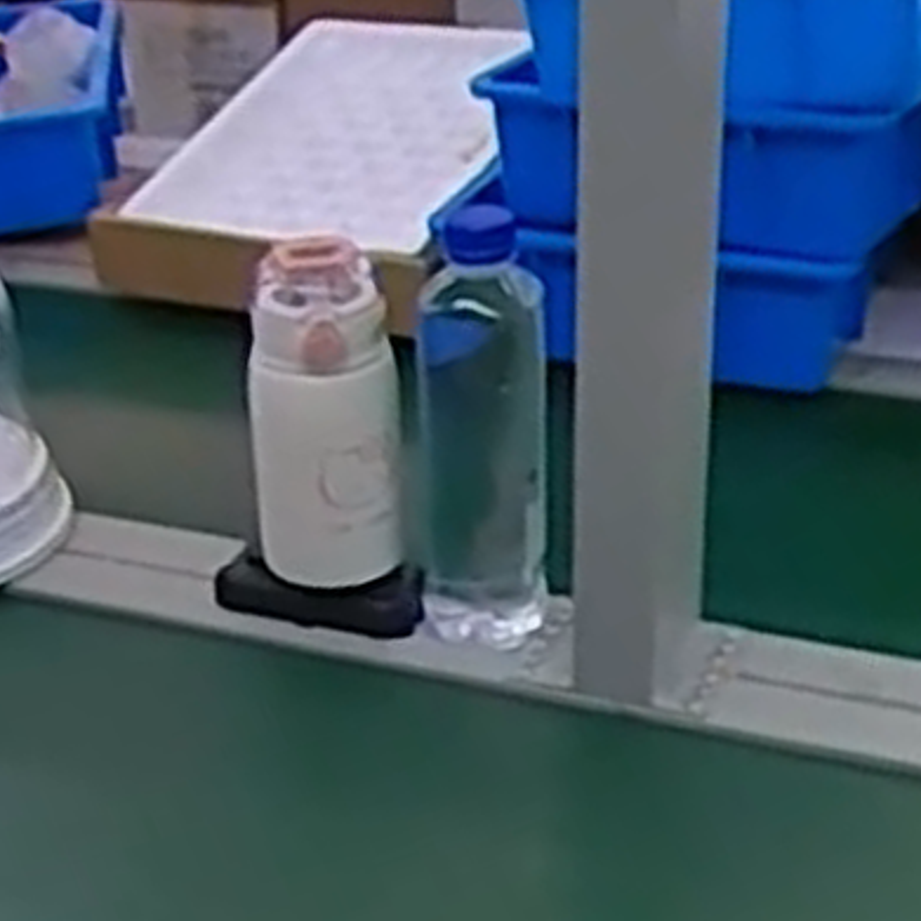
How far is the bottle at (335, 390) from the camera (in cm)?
90.1
